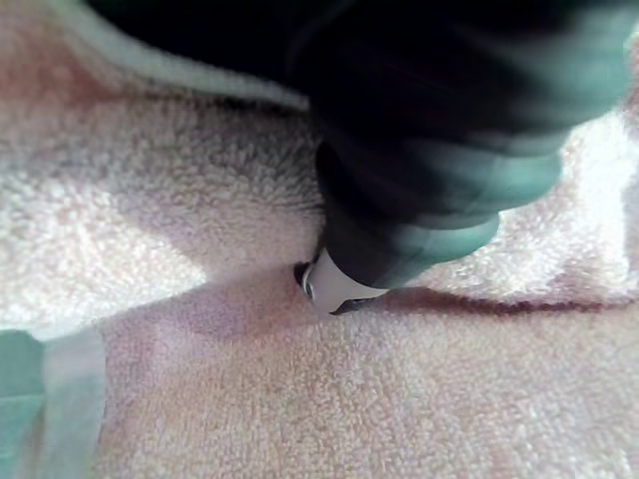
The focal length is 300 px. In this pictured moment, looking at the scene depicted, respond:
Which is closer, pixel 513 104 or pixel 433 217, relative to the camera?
pixel 513 104

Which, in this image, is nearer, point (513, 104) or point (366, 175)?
point (513, 104)

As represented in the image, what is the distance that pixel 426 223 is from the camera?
0.070 meters

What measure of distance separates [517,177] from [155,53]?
8.5 cm

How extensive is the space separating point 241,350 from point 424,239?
85 mm

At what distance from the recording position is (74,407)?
0.399ft

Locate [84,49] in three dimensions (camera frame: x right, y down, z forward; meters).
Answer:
(-0.059, -0.049, 0.073)

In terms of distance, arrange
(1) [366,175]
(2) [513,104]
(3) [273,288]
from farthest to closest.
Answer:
1. (3) [273,288]
2. (1) [366,175]
3. (2) [513,104]

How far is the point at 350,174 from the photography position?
7.1cm

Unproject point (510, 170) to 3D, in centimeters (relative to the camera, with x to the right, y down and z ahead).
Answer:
(3.6, -1.6, 6.0)

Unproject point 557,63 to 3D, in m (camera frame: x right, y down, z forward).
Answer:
(0.032, -0.026, 0.042)

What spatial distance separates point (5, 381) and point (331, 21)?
166mm

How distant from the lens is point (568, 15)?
0.120 feet

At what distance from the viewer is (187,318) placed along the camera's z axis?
0.123 metres

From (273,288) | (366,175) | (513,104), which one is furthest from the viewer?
(273,288)

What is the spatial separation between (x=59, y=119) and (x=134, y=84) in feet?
0.076

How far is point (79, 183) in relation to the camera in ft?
0.278

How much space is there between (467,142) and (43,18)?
0.102 meters

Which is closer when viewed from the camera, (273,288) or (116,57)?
(116,57)

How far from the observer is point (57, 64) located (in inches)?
2.92

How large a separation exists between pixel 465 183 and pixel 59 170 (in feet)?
0.346

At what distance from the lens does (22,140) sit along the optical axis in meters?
0.080

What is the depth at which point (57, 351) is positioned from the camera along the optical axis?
4.78 inches
